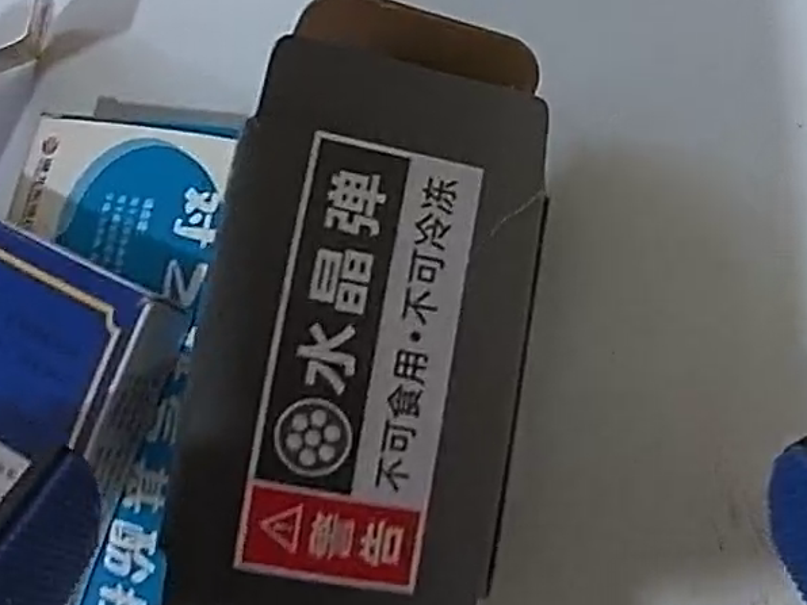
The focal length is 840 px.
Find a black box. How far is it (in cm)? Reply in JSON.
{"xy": [351, 404], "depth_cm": 12.1}
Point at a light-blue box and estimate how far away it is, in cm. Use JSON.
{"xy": [125, 196], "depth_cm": 15.1}
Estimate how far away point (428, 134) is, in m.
0.132
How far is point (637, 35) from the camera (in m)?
0.166
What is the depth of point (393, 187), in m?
0.129
